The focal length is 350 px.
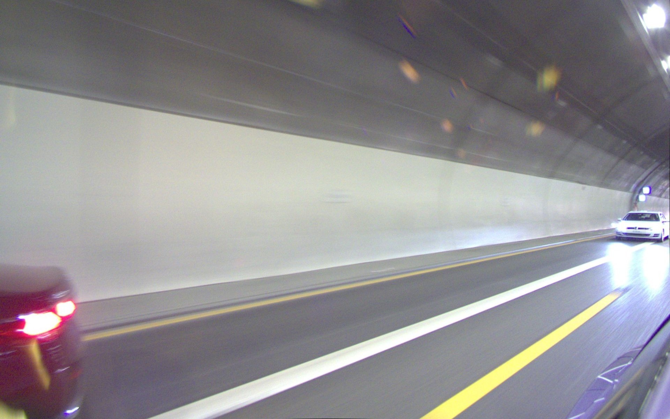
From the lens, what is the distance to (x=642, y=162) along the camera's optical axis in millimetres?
27288

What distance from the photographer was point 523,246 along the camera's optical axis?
12.8 m

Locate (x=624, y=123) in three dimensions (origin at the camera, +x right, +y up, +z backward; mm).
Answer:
(16160, 4338, -19046)

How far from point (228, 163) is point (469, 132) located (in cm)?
848

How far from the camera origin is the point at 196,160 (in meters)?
6.50

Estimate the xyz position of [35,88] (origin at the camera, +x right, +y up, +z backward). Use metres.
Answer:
(-4.13, 1.57, -4.85)

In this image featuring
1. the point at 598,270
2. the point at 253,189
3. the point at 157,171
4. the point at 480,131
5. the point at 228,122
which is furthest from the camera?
the point at 480,131

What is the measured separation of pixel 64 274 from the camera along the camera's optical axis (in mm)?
5141

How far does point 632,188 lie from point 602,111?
807 inches

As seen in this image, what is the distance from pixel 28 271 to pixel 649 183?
47.1 metres

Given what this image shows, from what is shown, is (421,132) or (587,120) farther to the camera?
(587,120)

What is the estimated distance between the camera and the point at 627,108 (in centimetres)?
1719

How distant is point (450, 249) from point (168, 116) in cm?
941

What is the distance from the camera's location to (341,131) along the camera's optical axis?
848 centimetres

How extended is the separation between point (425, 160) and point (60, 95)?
29.9 feet

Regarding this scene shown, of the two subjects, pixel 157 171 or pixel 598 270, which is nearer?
pixel 157 171

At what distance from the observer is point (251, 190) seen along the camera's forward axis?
23.9 feet

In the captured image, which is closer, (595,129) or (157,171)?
(157,171)

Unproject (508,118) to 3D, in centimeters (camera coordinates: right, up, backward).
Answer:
(643, 301, -1254)

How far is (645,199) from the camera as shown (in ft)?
120

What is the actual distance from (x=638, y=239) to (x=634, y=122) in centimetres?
693

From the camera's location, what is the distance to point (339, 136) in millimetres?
8487

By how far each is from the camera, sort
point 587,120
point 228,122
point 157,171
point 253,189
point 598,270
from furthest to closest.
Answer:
1. point 587,120
2. point 598,270
3. point 253,189
4. point 228,122
5. point 157,171
